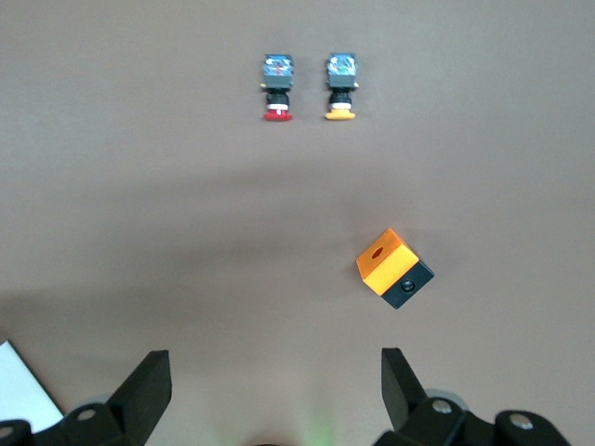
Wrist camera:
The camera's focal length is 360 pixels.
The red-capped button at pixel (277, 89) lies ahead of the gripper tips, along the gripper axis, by 318 mm.
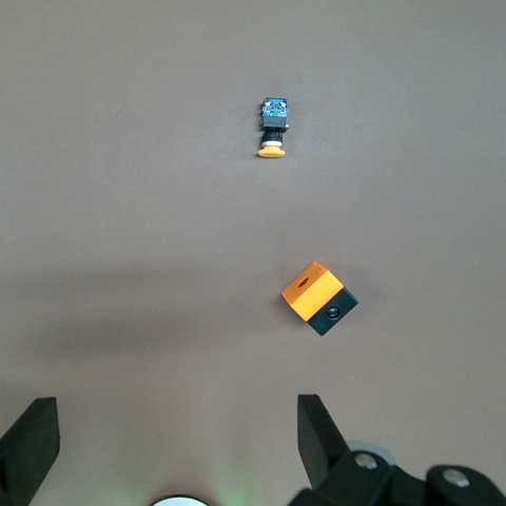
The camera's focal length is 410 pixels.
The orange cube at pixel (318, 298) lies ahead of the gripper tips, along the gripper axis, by 392 mm.
